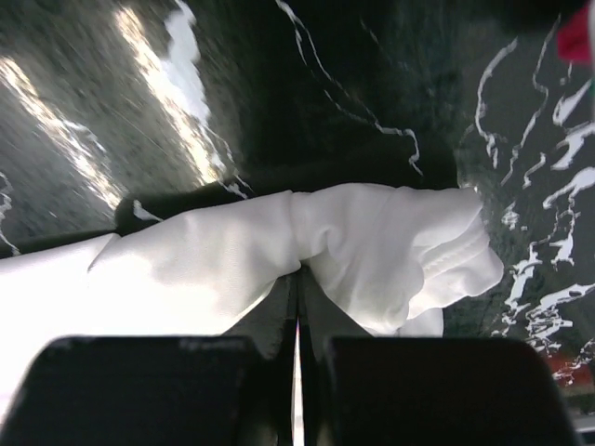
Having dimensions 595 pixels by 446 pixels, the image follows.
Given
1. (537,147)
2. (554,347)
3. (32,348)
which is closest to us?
(537,147)

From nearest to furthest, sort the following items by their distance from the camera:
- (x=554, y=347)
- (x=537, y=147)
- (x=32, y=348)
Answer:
1. (x=537, y=147)
2. (x=32, y=348)
3. (x=554, y=347)

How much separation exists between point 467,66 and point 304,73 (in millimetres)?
44

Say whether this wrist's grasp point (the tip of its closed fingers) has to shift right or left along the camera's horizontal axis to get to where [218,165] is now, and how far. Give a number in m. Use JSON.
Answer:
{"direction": "left", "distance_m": 0.024}

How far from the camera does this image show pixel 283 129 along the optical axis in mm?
108

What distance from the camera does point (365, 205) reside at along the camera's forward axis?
12.1 centimetres

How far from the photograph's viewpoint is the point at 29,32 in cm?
8.6

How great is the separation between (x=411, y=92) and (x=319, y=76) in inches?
1.05

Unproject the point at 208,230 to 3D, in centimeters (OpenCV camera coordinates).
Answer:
(-3.1, 0.1, 12.4)

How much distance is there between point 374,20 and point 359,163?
42 millimetres

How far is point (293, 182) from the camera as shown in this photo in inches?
4.77

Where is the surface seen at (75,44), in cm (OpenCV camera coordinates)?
(-5.5, -4.5, 8.8)

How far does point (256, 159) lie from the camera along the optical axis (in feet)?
0.374

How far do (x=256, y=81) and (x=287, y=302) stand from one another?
0.061 metres

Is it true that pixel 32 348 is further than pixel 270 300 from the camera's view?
Yes

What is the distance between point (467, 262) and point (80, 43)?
13.5 centimetres

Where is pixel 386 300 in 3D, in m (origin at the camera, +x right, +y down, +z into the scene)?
(0.029, 0.025, 0.123)

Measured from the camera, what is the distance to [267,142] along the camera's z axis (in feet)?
0.362

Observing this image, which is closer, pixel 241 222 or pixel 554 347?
pixel 241 222

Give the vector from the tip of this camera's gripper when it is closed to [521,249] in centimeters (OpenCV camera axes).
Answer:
(9.4, -1.0, 0.3)

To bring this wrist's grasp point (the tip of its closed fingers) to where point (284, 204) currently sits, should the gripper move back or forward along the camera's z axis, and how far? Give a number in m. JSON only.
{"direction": "back", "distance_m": 0.028}

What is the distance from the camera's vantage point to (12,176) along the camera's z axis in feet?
0.370

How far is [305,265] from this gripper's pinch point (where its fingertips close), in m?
0.019

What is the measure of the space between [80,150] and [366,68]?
0.284ft

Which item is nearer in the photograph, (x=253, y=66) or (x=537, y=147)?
(x=253, y=66)

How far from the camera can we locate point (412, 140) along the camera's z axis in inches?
4.44

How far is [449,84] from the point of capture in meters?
0.101
